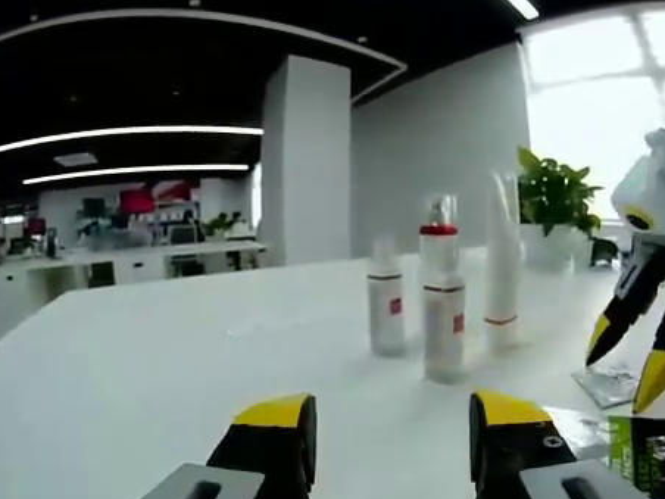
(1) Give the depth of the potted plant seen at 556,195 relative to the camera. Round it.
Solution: 72 centimeters
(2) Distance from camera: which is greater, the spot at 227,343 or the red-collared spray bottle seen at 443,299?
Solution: the spot at 227,343
